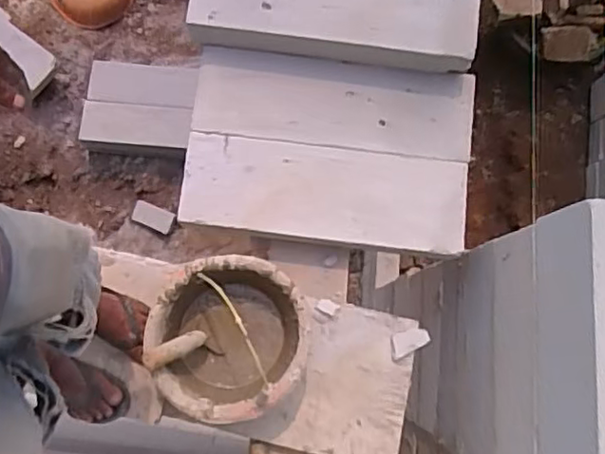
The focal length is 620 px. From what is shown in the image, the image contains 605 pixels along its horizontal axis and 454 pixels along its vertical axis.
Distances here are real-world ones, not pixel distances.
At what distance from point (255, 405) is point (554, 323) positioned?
0.575 metres

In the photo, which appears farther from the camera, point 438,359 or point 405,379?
point 438,359

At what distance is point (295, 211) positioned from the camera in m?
1.354

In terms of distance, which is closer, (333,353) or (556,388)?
(556,388)

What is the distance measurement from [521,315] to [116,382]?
0.845 metres

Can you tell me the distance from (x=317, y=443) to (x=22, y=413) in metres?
0.738

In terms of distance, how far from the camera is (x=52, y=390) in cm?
87.7

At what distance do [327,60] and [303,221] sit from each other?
1.231 ft

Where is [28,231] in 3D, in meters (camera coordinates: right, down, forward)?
(-0.279, 0.004, 0.618)

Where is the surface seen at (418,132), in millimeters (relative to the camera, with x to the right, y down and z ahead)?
(261, -215, 1425)

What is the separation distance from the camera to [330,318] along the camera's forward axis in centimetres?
137.5

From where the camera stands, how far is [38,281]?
0.623m

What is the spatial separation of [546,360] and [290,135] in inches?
27.00

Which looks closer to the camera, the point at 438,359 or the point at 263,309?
the point at 263,309

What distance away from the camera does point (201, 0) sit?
1351 millimetres

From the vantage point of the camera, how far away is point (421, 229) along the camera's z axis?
53.41 inches

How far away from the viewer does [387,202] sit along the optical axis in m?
1.368

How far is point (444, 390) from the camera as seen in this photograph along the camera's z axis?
5.866ft

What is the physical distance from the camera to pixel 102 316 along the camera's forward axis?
125.8cm

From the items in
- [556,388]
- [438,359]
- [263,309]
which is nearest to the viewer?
[556,388]

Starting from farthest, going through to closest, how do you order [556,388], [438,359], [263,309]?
1. [438,359]
2. [263,309]
3. [556,388]

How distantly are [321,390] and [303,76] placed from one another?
0.701 meters

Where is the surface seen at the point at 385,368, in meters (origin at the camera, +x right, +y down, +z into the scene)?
(0.175, 0.301, 1.377)
